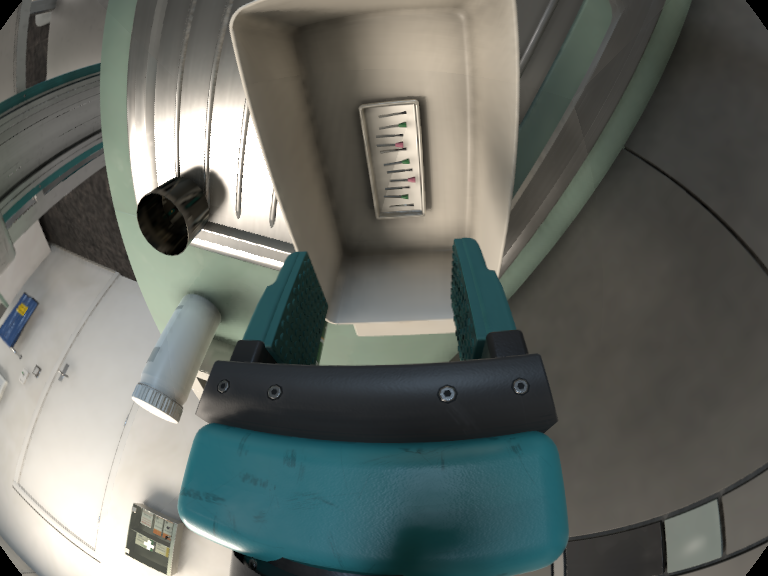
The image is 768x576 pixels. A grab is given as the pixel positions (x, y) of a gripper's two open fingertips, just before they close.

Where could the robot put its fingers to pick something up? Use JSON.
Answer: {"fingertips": [[167, 171], [210, 226]]}

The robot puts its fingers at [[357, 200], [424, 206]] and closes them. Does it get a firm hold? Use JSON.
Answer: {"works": false, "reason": "off_balance"}

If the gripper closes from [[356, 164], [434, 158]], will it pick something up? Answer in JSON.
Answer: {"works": true}

